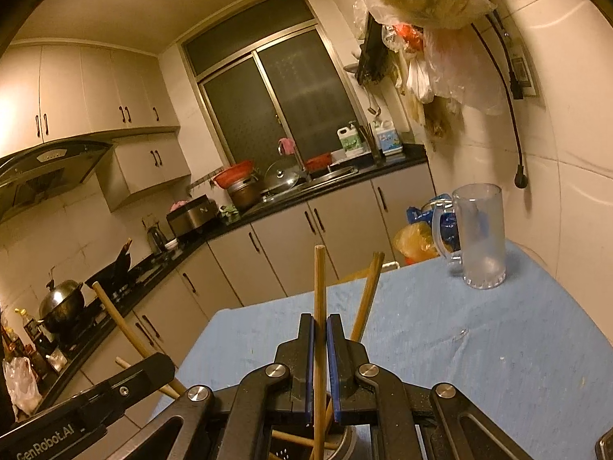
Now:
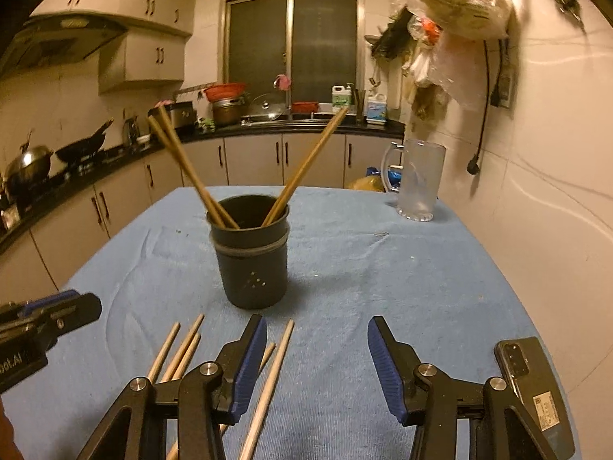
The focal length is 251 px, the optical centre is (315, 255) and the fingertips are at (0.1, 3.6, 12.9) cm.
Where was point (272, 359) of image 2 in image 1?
out of view
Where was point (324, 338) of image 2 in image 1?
out of view
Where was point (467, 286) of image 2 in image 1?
[568, 373]
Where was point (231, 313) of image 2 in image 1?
out of view
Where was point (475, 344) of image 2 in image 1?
[578, 453]
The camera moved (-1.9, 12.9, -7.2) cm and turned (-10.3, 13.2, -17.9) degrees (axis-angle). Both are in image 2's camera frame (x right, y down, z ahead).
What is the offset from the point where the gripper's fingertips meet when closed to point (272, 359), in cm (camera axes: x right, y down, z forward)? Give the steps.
Same point in image 1: out of view, so can't triangulate
Estimated depth ≈ 21.1 cm
Right of the camera ≈ -3.9 cm
Down from the camera ≈ 9.4 cm
Offset = (right, down, depth) − fingertips = (-3.9, 9.4, 21.1) − (0.1, 3.6, 12.9) = (-4.0, 5.8, 8.2) cm
Is that point where the fingertips would close? no
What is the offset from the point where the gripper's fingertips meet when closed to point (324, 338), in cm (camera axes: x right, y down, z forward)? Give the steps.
Same point in image 1: out of view, so can't triangulate
Estimated depth ≈ 23.3 cm
Right of the camera ≈ 0.9 cm
Down from the camera ≈ 8.0 cm
Offset = (right, down, depth) − fingertips = (0.9, 8.0, 23.3) − (0.1, 3.6, 12.9) = (0.8, 4.4, 10.4) cm
Is that point where the fingertips would close? no
